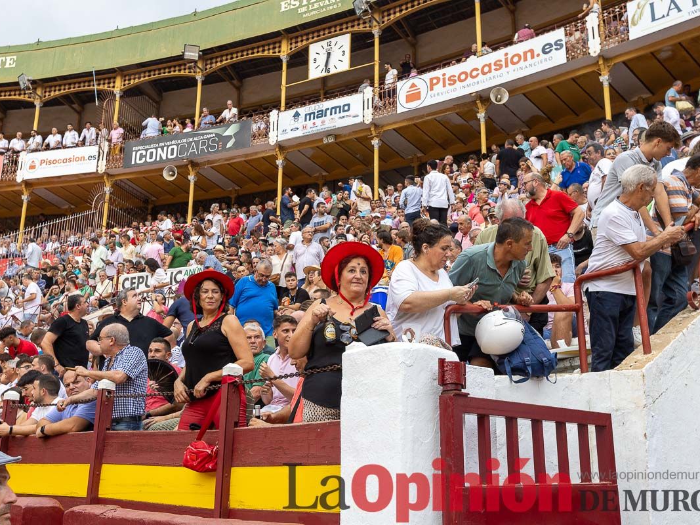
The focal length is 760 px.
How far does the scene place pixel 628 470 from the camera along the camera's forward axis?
3923mm

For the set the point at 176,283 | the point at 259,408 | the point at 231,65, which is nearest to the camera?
the point at 259,408

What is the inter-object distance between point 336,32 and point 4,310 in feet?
40.3

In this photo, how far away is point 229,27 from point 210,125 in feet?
10.4

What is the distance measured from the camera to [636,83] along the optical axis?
18479 mm

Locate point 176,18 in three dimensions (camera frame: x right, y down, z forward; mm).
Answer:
(-5802, -8165, 25455)

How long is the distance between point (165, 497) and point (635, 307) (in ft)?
10.2

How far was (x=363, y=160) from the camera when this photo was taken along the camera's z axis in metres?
23.6

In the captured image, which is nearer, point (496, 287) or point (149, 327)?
point (496, 287)

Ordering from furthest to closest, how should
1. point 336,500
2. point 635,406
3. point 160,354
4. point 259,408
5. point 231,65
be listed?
point 231,65, point 160,354, point 259,408, point 635,406, point 336,500

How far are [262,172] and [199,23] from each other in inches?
204

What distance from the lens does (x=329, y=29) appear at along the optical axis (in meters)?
22.8

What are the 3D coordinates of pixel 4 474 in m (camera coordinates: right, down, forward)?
(-1.28, 0.78, 2.80)

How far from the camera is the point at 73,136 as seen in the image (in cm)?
2615

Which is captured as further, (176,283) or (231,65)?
(231,65)

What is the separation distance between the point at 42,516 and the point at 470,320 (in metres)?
3.03

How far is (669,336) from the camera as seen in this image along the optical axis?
444 centimetres

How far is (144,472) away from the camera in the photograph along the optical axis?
456 cm

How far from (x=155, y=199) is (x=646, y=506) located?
25938 millimetres

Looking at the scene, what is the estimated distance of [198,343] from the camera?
472cm

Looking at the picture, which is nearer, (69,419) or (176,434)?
(176,434)

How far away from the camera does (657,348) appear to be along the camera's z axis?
4.27m

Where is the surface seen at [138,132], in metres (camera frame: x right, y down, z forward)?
(-7.64, -4.71, 27.49)
